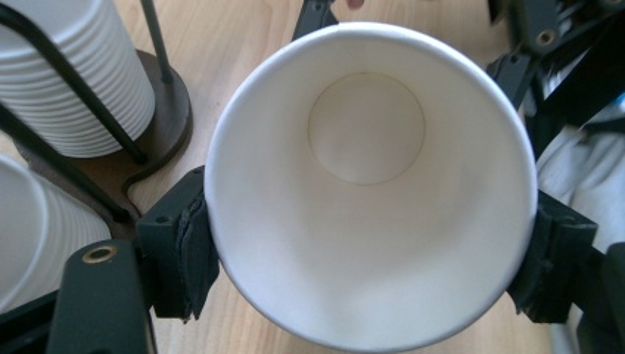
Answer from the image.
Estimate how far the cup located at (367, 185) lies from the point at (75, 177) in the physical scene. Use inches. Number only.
4.8
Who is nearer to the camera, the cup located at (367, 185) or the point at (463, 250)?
point at (463, 250)
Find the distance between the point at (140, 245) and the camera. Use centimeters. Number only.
6.6
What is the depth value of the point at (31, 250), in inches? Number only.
4.5
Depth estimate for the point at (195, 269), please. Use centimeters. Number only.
7.1
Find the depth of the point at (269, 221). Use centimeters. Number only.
9.1
